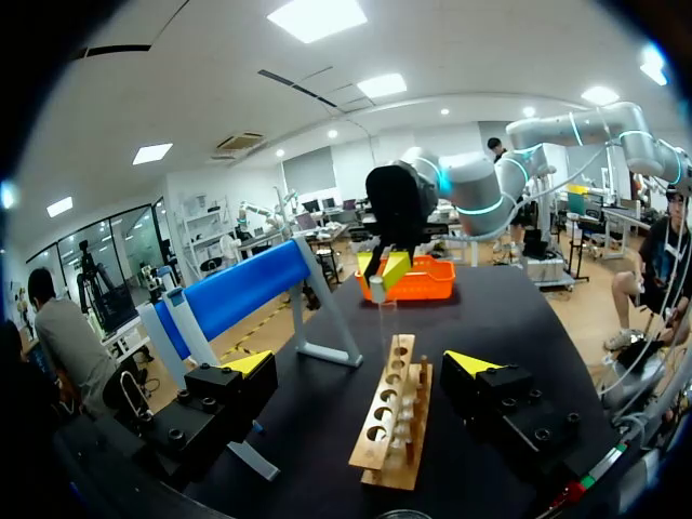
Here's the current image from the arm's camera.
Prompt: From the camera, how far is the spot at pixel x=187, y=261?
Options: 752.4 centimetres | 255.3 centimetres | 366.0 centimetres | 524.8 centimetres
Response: 366.0 centimetres

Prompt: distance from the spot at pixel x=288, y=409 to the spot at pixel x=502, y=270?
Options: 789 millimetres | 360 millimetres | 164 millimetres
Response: 789 millimetres

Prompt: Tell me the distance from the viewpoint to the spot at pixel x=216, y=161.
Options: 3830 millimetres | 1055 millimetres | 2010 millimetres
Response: 3830 millimetres

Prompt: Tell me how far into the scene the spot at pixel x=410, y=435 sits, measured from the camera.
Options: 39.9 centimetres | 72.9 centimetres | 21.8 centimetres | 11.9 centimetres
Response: 21.8 centimetres

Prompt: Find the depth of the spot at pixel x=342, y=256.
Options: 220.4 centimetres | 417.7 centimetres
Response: 417.7 centimetres

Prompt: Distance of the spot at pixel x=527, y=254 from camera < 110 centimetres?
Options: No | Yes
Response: No

